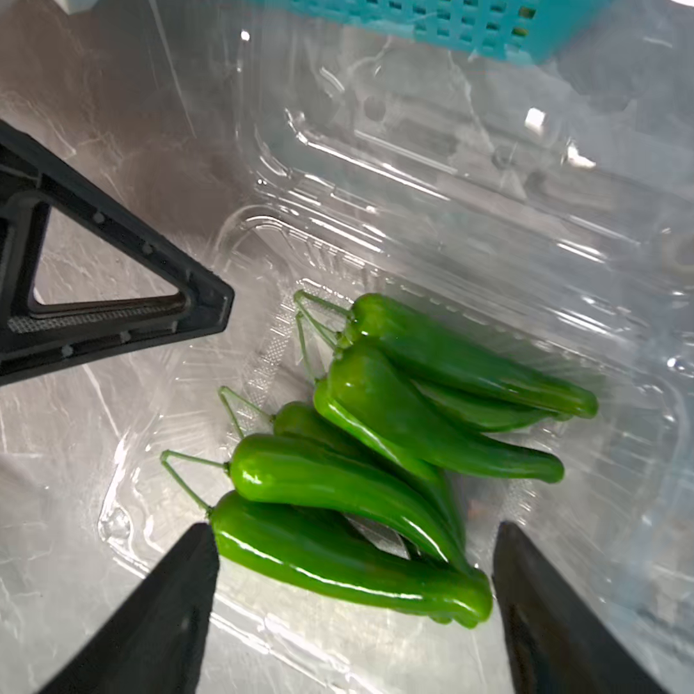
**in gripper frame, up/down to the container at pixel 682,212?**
0.035 m up

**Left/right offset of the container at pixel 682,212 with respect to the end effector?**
0.147 m to the right

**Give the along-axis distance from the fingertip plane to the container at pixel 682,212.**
0.129 m

